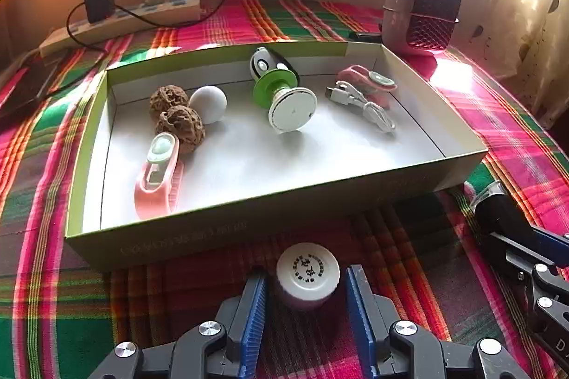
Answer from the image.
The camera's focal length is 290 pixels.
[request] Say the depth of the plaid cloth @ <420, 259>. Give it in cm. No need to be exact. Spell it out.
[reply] fifteen centimetres
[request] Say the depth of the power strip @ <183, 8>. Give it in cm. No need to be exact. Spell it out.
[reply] twenty-nine centimetres
